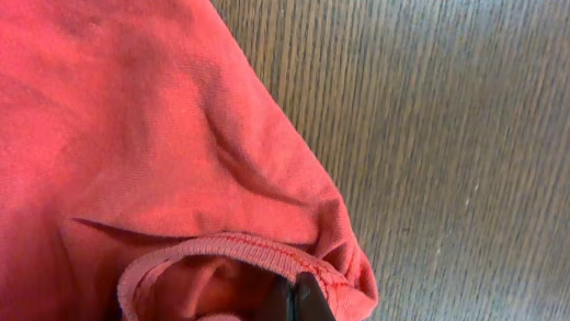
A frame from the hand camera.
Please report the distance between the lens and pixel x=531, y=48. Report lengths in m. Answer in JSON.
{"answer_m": 0.112}
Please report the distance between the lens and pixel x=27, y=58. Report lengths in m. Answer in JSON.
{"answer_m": 0.103}
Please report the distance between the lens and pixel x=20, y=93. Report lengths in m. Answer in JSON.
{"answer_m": 0.104}
